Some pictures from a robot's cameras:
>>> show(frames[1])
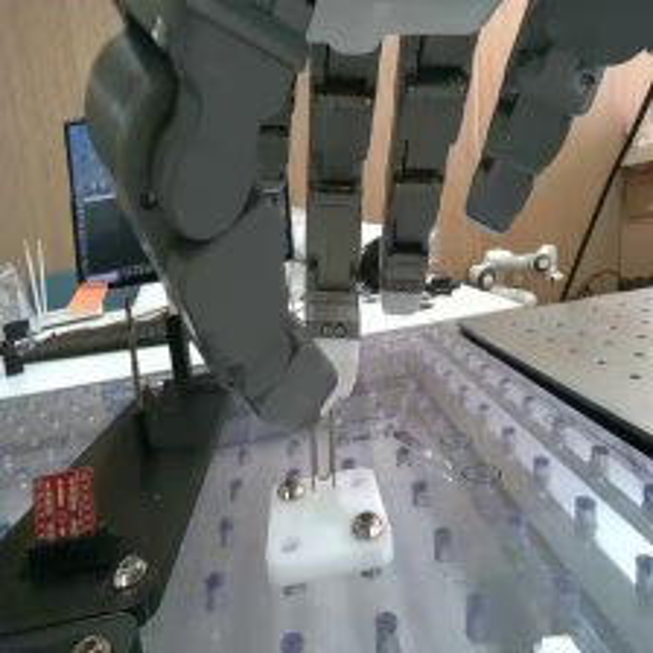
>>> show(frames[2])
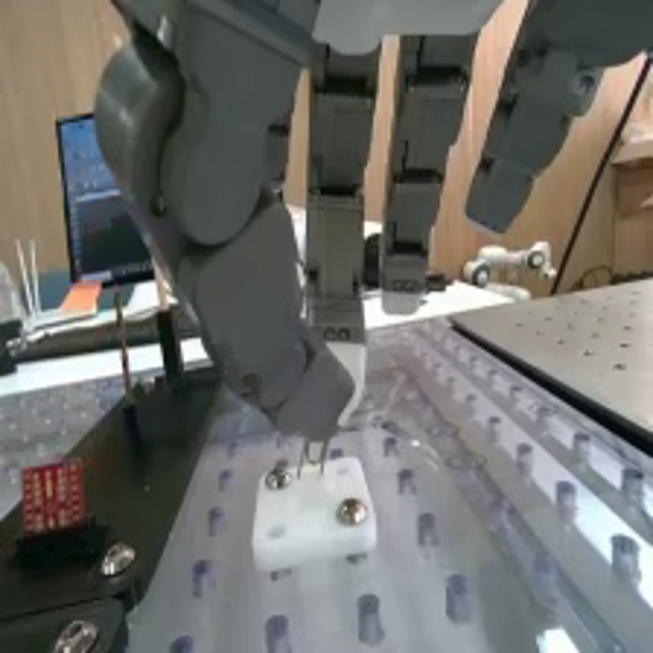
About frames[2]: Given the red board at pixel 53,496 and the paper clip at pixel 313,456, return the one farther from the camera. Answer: the paper clip
